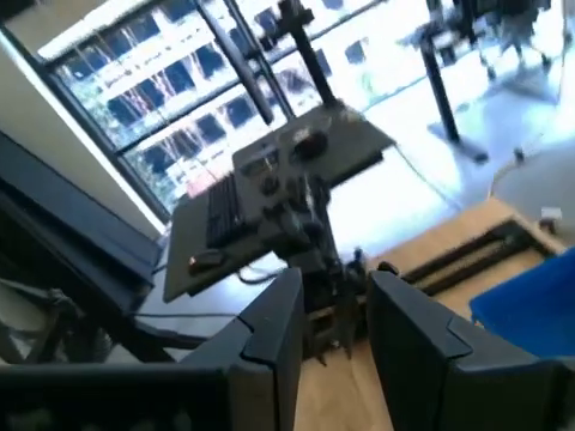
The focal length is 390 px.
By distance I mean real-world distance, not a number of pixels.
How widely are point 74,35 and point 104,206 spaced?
1.53 m

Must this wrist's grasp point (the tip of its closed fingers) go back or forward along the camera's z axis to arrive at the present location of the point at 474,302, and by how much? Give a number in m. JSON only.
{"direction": "forward", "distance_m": 0.358}

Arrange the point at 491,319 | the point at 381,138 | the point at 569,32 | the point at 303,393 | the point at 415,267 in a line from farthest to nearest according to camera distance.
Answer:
the point at 569,32 > the point at 381,138 > the point at 415,267 > the point at 303,393 > the point at 491,319

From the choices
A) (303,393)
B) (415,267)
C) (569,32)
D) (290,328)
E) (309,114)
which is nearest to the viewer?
(290,328)

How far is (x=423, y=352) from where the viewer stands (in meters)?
0.07

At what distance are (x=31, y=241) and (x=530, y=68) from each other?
11.422 ft

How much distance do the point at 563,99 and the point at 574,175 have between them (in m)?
0.83

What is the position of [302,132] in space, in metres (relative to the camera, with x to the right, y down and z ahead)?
(0.050, -0.274, 1.277)

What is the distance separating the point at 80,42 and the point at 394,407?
13.536 feet

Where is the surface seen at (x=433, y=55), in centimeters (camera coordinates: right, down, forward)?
(87.1, -95.7, 228.4)

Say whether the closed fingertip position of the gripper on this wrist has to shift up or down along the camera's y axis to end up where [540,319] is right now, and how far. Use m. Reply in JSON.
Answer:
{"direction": "down", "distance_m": 0.110}

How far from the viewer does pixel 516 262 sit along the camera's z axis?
2.384 ft

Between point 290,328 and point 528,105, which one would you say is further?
point 528,105

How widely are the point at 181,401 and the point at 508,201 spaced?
2250 millimetres

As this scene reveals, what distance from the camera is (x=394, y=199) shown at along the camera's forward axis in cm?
229.3

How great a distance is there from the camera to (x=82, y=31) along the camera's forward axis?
11.066 ft

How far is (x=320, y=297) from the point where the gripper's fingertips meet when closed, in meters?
0.44

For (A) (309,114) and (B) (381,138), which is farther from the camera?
(A) (309,114)

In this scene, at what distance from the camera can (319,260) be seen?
52.4cm

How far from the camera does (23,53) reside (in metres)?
3.33

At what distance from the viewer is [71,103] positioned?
365.0cm

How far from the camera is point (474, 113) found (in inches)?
110.75

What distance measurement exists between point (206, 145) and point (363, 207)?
7.001ft

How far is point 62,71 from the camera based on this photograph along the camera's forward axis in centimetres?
352.1

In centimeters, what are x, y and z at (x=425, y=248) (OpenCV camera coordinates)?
(30.6, 7.3, 84.6)

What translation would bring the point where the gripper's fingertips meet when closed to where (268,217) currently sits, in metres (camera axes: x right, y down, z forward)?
(-0.041, -0.016, 0.492)

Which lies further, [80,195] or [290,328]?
[80,195]
